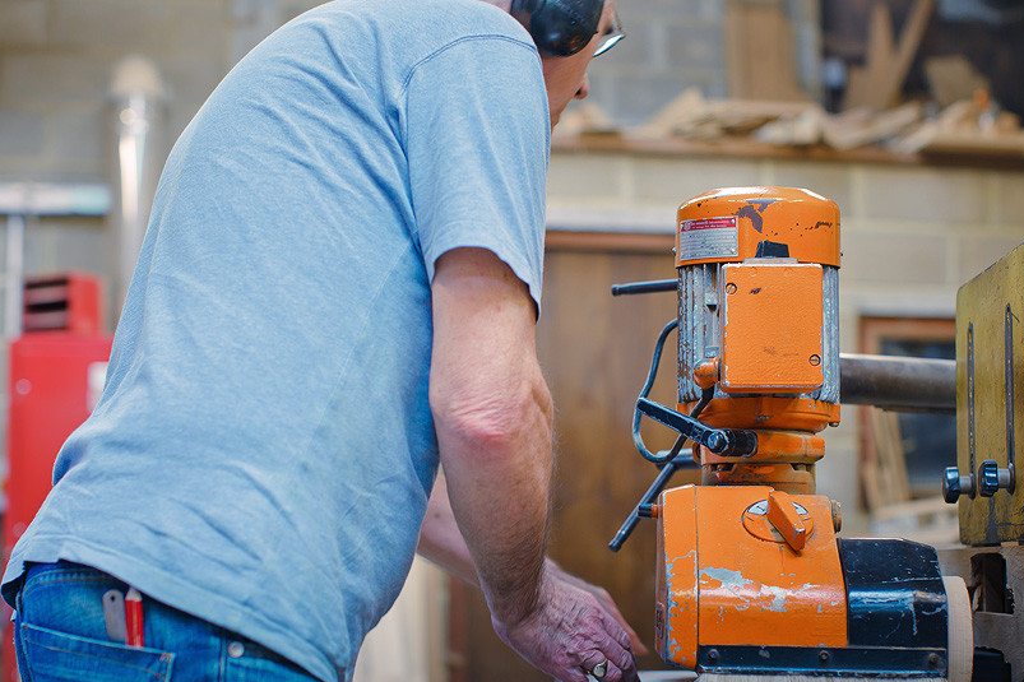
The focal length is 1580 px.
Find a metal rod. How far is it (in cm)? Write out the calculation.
Position in the image: (640, 504)
Edges: (611, 550), (673, 463)
Size in pixels = sqrt((673 - 611)^2 + (550 - 463)^2) = 107 px
True size ≈ 9.5 cm
Distance from the camera = focal length * true size / size in pixels = 1580 * 9.5 / 107 = 140.3 cm
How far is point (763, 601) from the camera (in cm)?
123.1
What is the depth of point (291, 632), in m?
1.07
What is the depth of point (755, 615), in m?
1.23
